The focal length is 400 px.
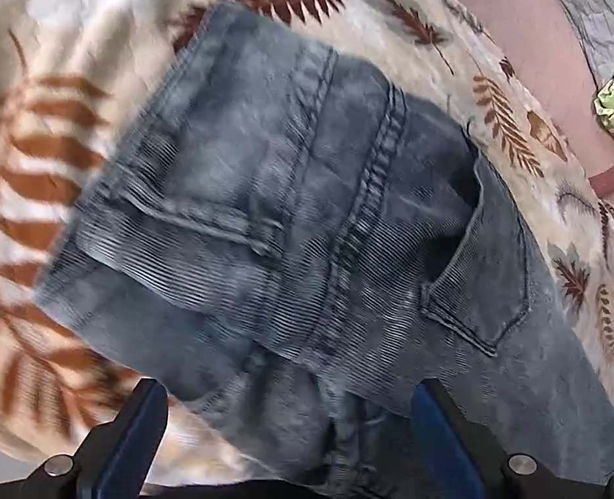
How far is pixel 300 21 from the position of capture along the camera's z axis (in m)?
0.262

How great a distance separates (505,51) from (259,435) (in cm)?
71.5

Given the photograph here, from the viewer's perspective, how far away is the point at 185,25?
193mm

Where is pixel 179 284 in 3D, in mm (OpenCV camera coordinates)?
(-40, 11, 122)

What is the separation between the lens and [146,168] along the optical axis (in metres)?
0.127

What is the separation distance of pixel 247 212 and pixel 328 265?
0.036 meters

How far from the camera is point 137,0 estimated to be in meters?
0.172

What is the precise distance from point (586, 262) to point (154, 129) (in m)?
0.594

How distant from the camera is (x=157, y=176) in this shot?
0.128m

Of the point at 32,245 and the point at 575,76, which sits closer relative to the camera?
the point at 32,245

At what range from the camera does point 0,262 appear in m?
0.116

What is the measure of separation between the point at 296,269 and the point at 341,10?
0.264 metres

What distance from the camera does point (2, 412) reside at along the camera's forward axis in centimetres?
11.1

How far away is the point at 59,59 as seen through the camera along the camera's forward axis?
0.140 metres

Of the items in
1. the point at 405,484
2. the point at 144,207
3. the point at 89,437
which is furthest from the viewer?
the point at 405,484

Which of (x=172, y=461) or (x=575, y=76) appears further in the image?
(x=575, y=76)

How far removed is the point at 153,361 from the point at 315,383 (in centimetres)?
6.5

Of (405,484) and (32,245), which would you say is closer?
(32,245)

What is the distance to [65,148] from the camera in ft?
0.438

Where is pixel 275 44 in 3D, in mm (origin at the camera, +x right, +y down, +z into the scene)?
(-13, -92, 163)

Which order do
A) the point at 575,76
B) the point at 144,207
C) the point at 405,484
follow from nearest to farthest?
the point at 144,207
the point at 405,484
the point at 575,76

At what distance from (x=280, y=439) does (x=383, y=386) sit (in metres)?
0.047

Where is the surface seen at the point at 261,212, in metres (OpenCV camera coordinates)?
(-0.017, -0.014, 0.148)
